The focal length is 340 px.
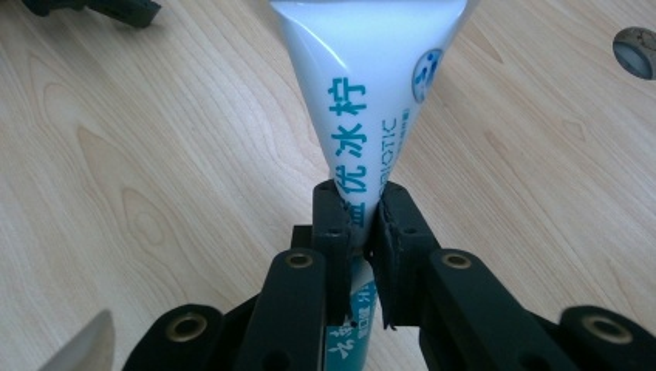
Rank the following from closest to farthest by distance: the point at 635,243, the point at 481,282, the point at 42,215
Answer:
the point at 481,282, the point at 42,215, the point at 635,243

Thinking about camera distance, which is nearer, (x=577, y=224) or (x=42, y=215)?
(x=42, y=215)

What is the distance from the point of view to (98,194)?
21.5 cm

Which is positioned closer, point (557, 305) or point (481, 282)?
point (481, 282)

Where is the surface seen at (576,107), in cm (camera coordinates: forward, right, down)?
(25.4, 19.0, -5.9)

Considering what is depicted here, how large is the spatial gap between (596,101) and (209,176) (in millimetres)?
293

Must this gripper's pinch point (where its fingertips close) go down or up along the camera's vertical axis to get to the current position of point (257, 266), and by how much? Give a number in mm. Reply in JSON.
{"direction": "down", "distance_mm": 44}

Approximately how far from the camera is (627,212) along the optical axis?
23.5cm

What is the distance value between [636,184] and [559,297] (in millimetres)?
106

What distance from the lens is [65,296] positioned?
0.651 ft

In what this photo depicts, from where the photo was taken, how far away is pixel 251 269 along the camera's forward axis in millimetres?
210

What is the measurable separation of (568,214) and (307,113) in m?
0.196

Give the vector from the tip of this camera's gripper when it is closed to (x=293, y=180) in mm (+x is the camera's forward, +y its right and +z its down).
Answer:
(114, -32, -10)

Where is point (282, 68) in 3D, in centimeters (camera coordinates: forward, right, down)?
(24.7, -3.3, -8.6)

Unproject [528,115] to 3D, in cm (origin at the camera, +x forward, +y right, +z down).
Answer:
(25.0, 15.0, -5.2)

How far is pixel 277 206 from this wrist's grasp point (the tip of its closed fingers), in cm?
11.6

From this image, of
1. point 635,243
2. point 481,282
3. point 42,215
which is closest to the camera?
point 481,282

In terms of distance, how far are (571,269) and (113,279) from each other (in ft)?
0.961

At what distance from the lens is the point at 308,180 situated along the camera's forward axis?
8.93 inches

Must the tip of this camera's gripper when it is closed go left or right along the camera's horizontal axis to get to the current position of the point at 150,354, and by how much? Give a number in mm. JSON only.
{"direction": "left", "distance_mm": 36}

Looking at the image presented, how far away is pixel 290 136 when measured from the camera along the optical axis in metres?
0.234

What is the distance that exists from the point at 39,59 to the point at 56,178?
0.091m

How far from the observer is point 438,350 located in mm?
67

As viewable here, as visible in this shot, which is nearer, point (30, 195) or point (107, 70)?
point (30, 195)

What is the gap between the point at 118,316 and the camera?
0.648 feet

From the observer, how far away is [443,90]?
251mm

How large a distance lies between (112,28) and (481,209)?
297mm
